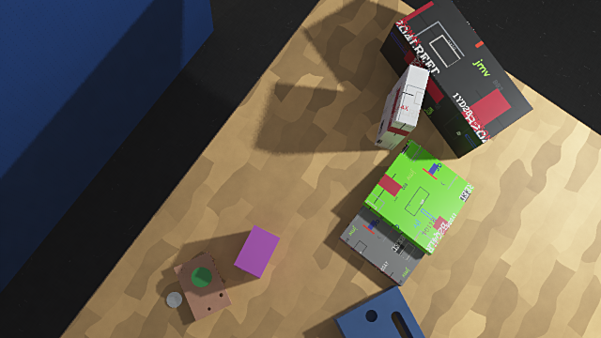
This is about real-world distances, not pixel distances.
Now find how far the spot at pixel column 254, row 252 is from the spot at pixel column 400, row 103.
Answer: 29.3 centimetres
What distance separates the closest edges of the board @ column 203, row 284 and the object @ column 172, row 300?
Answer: 0.6 centimetres
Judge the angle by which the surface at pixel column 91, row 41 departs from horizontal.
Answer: 90 degrees
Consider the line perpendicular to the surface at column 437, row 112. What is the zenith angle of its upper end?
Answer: 90 degrees
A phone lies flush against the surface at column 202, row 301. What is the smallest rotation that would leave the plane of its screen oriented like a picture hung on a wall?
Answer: 90 degrees
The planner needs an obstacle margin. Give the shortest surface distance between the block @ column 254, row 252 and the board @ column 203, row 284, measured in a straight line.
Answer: 2.6 centimetres
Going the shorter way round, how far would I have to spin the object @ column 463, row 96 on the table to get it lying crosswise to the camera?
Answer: 56 degrees
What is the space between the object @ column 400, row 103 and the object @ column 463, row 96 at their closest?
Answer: 1.7 centimetres
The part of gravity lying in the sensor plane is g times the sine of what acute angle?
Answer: 13 degrees
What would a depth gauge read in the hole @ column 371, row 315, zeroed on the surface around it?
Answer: 1.6 centimetres
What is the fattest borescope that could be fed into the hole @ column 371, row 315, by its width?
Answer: 1.8 centimetres
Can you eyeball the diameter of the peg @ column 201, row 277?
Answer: 2.9 centimetres
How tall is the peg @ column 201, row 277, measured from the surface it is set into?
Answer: 2.0 centimetres
